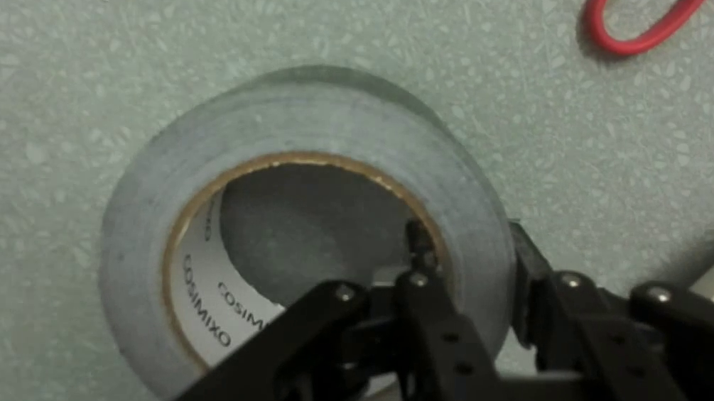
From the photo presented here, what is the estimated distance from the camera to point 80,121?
18.8 cm

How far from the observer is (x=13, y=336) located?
8.74 inches

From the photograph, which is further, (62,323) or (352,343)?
(62,323)

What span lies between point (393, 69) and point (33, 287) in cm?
16.8

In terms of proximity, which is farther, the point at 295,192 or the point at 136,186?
the point at 295,192

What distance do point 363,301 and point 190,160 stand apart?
5.9 cm

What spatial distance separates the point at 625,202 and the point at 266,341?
0.547 ft

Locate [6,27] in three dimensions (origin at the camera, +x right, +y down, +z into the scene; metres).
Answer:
(-0.117, -0.058, 0.174)

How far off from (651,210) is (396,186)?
13.1cm

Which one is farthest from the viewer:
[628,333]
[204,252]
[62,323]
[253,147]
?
[62,323]

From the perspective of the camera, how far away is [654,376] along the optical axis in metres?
0.087

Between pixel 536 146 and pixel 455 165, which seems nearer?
pixel 455 165

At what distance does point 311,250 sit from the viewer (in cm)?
21.1

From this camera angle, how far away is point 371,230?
0.683 ft

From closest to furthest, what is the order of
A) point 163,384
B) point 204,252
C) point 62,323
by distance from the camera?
point 163,384 → point 204,252 → point 62,323

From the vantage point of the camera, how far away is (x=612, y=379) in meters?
0.086

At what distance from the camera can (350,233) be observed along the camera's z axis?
209mm

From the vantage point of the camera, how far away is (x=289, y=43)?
18.0 centimetres

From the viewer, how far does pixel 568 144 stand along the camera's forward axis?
199mm

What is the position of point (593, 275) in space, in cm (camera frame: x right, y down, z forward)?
(10.2, 3.2, 22.3)

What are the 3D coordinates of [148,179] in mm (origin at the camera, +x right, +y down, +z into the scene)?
(-56, -6, 140)

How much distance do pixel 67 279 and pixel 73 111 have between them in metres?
0.070

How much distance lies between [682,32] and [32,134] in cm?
23.6
